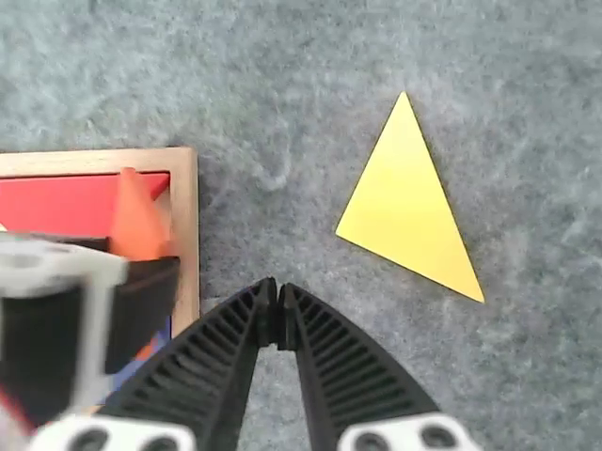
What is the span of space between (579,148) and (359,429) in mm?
172

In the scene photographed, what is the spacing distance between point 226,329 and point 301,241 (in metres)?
0.090

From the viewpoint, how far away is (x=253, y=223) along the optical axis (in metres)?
0.195

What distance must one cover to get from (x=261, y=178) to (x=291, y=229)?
28 millimetres

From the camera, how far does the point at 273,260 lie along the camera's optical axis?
0.193 metres

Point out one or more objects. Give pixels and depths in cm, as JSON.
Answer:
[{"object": "mottled grey worktop", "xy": [283, 76], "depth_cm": 19.9}, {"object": "plain yellow triangle", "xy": [409, 208], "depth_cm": 18.3}]

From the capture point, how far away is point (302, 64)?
0.652 feet

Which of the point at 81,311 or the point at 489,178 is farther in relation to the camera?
the point at 489,178

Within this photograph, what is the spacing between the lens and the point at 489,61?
19.4cm

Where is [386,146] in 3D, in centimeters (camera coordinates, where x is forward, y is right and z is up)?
(18.8, 3.4, 3.5)

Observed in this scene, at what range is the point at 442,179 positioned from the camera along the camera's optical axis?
19.0 centimetres

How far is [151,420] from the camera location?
77 millimetres

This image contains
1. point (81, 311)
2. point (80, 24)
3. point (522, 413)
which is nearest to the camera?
point (81, 311)

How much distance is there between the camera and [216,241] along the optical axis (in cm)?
19.6

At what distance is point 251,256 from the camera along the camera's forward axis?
194mm

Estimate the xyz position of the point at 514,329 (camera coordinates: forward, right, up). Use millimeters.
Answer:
(182, 88, -44)

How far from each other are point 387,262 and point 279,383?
7.2cm
